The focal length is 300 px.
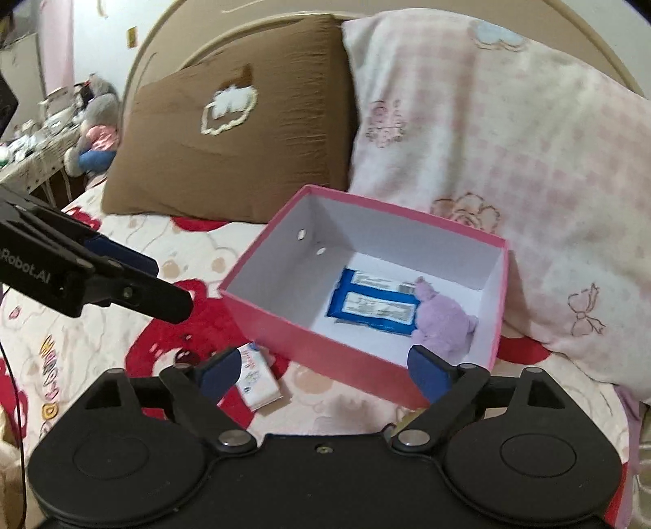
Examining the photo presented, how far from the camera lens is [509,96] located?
0.827 ft

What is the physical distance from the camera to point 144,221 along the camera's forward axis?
0.58m

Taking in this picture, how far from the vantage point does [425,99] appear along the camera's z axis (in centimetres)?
30.7

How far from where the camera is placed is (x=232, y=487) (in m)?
0.04

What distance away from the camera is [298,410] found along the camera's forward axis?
1.070 ft

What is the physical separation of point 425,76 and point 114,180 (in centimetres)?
69.2

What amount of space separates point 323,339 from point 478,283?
0.847ft

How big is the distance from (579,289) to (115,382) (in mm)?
432

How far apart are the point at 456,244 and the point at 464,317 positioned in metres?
0.09

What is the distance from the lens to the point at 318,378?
1.151 feet

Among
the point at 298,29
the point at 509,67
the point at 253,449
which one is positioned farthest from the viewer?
the point at 298,29

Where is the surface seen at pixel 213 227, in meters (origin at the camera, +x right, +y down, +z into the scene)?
(-0.205, -0.100, 0.532)

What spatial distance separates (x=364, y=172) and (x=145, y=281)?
37.2cm

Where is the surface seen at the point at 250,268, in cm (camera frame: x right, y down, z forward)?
(-8.7, -1.6, 35.5)

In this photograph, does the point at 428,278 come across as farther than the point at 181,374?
Yes

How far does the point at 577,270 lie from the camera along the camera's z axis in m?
0.28

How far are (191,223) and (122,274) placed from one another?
47.6 cm

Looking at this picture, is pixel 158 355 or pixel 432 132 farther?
pixel 158 355

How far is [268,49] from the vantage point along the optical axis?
38.1 cm

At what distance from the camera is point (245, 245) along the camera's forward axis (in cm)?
49.4

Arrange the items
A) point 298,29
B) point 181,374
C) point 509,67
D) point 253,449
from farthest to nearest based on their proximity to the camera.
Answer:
point 298,29, point 509,67, point 181,374, point 253,449

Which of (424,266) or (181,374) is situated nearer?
(181,374)

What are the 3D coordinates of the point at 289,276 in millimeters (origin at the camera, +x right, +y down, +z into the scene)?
(-51, -8, 444)
